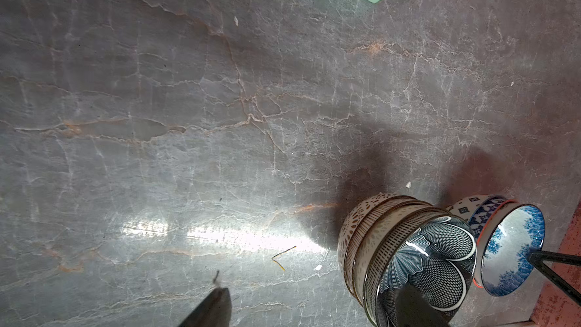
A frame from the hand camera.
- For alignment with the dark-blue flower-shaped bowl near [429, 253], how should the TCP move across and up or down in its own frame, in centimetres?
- Aligning the claw with the dark-blue flower-shaped bowl near [429, 253] in the gripper's frame takes 12.1cm right and 8.6cm down.
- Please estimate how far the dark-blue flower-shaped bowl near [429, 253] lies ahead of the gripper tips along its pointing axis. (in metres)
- The axial distance from the jaws to the dark-blue flower-shaped bowl near [429, 253] is 0.107m.
